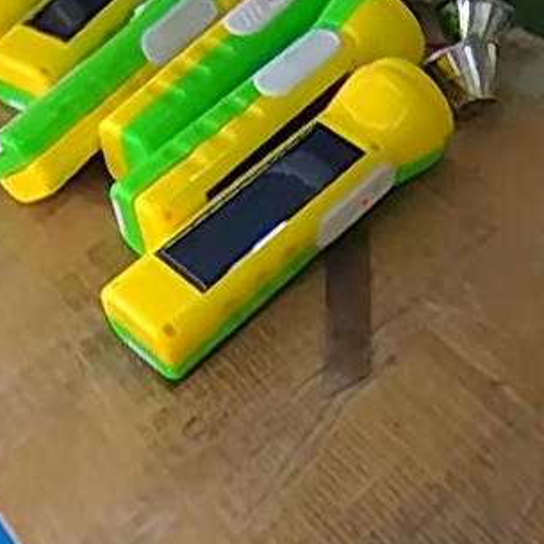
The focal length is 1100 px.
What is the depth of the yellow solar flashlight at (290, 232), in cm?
45.6
